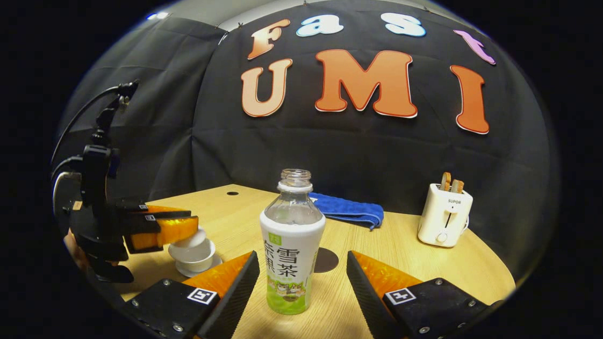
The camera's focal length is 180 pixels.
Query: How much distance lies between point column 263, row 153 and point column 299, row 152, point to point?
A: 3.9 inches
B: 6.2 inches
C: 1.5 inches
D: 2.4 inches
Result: B
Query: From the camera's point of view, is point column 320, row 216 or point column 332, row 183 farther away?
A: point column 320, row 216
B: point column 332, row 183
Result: B
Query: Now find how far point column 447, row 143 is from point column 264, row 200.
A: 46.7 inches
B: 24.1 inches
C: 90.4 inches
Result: B
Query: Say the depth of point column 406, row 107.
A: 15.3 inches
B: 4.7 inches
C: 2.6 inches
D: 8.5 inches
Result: A
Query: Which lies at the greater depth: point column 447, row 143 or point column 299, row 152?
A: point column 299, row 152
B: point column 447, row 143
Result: A
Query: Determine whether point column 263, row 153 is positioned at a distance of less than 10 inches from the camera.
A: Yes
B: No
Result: B
